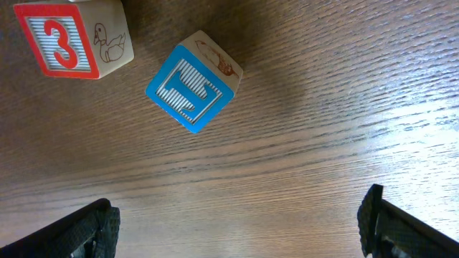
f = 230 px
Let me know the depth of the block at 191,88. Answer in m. The block at 191,88 sits about 0.097 metres away.
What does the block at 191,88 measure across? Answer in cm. Around 3.0 centimetres, I'd say.
